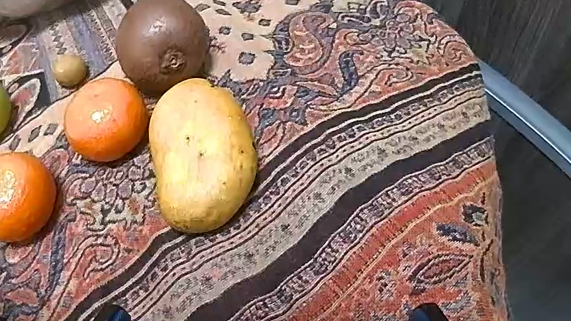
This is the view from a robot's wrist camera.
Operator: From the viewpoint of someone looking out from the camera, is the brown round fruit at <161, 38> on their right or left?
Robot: left
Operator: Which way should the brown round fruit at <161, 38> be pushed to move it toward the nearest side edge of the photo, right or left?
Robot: left
